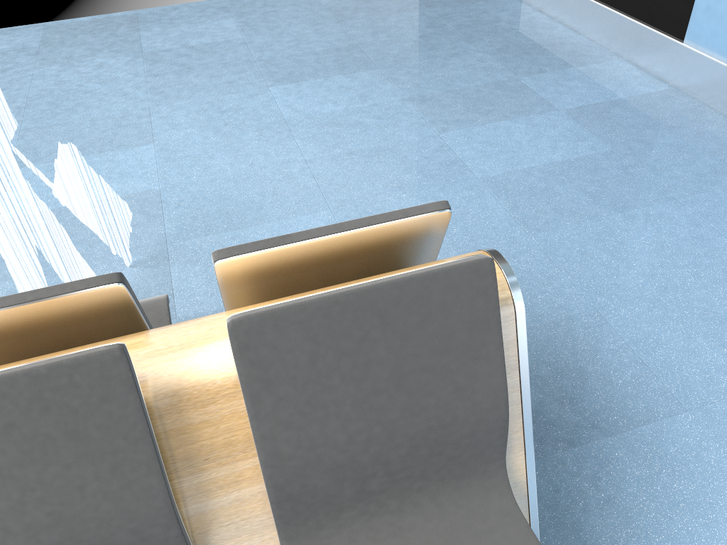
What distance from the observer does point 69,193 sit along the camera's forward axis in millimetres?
2203

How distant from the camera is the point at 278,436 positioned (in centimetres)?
112

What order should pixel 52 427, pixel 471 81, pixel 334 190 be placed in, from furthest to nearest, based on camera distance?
pixel 471 81, pixel 334 190, pixel 52 427

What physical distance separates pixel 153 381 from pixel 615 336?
165 cm

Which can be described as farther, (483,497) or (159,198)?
(159,198)

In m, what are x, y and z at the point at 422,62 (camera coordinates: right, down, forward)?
(0.39, -1.40, 4.18)

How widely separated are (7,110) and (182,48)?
2943 mm

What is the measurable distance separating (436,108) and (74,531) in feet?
10.1

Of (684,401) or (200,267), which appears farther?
(200,267)

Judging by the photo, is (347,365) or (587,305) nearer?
(347,365)

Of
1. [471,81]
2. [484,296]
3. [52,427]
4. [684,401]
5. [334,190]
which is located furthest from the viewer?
[471,81]

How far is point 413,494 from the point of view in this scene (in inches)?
50.6

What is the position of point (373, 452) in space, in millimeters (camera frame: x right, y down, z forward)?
(19, 339, 1187)

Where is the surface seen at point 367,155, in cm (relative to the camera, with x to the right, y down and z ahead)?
(2, -60, 325)

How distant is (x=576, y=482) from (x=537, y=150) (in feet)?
6.27

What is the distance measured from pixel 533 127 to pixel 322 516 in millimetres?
2704

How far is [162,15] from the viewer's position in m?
5.20

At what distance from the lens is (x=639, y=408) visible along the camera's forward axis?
196 cm

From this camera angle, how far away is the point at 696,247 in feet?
8.38

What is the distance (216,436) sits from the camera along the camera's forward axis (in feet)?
3.83

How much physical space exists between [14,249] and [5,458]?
1149mm

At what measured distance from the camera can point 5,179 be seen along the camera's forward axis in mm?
1899

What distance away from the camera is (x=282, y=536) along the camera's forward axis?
1.23 meters
